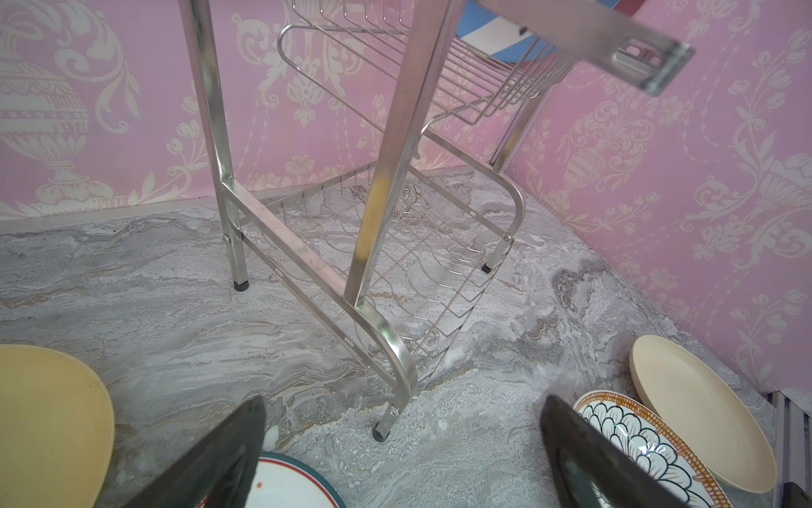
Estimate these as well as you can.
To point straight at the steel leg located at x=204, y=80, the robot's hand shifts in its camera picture up.
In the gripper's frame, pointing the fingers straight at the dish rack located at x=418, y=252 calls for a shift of 3.3 centimeters right and 13.7 centimeters down.
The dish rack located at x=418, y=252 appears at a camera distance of 48.9 centimeters.
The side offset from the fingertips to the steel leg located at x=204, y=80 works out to 13.1 centimeters left.
